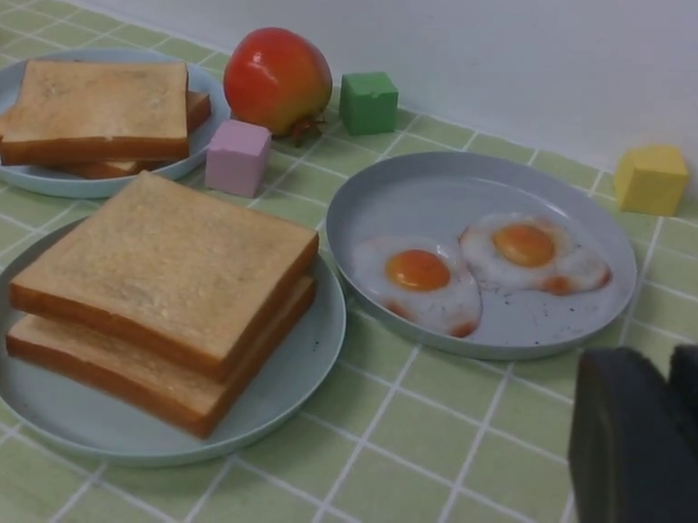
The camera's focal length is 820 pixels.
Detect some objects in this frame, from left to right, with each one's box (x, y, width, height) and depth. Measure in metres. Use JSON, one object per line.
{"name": "toast slice", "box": [0, 60, 190, 106], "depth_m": 0.555}
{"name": "toast slice", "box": [6, 277, 310, 161], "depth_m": 0.384}
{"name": "toast slice", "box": [10, 171, 309, 209], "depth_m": 0.419}
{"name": "pink cube", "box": [205, 120, 66, 78], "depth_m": 0.533}
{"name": "red apple", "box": [223, 27, 110, 117], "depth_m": 0.561}
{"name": "gray plate", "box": [325, 152, 312, 208], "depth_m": 0.560}
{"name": "green cube", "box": [339, 72, 60, 64], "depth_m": 0.611}
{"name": "fried egg", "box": [351, 236, 130, 101], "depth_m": 0.477}
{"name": "fried egg", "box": [460, 213, 151, 83], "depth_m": 0.507}
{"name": "yellow cube", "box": [613, 145, 76, 71], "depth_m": 0.550}

